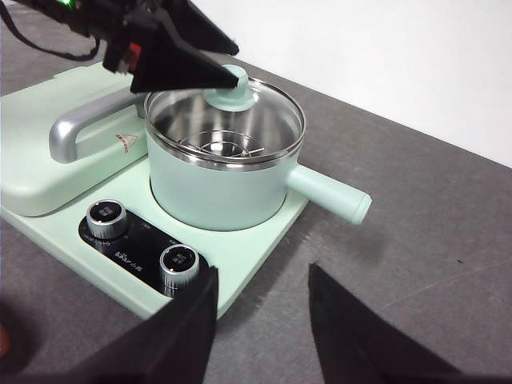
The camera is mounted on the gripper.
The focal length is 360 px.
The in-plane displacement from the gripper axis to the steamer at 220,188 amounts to 4 centimetres left and 4 centimetres down.
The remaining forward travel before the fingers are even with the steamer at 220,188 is 20 centimetres.
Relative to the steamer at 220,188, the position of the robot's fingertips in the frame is lower.
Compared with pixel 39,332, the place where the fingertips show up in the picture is higher.
